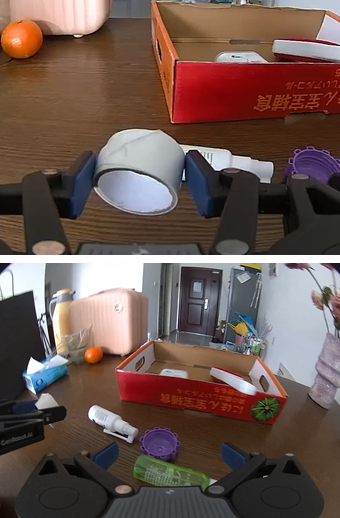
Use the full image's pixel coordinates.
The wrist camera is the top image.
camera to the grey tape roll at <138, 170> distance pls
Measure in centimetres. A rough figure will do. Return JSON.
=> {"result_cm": 13}
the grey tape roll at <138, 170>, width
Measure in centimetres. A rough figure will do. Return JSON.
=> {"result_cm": 4}
